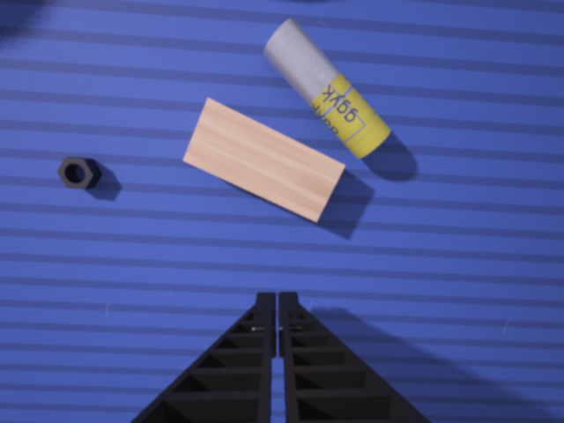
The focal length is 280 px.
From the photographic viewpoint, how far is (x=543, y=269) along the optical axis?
0.171m

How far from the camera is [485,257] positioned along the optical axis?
0.553 ft

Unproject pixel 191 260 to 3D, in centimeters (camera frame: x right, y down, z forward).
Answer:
(-5.4, 2.9, 16.5)

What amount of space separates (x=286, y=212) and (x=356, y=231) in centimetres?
4.3

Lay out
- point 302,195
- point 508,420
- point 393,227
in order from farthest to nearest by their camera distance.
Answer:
1. point 508,420
2. point 393,227
3. point 302,195

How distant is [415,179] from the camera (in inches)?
6.21

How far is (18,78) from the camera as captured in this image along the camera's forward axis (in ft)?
0.467

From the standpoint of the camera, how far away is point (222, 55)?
0.142 metres

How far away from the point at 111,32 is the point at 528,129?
0.746 feet

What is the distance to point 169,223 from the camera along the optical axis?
160mm

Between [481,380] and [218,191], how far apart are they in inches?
8.43

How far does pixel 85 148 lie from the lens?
150mm

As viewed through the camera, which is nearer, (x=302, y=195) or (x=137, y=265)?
(x=302, y=195)

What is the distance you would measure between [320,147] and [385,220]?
0.189 ft

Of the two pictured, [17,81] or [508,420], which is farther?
[508,420]

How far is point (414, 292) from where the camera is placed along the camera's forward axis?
172 millimetres

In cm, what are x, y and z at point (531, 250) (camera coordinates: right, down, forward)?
(15.2, 2.4, 16.8)
